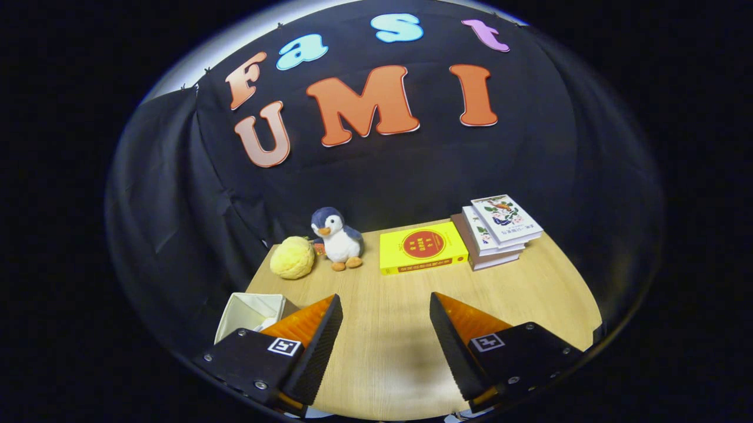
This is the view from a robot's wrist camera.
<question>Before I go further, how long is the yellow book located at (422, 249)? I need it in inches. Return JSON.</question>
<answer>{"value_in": 10.2}</answer>
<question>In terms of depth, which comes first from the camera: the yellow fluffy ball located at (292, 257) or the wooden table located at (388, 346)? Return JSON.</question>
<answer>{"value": "wooden table"}</answer>
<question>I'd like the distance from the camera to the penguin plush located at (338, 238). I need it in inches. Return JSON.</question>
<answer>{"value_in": 22.8}</answer>
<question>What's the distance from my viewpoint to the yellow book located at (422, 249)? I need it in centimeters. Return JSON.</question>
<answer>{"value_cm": 55.4}</answer>
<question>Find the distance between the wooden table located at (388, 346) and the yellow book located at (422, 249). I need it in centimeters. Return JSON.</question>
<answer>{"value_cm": 32.6}</answer>
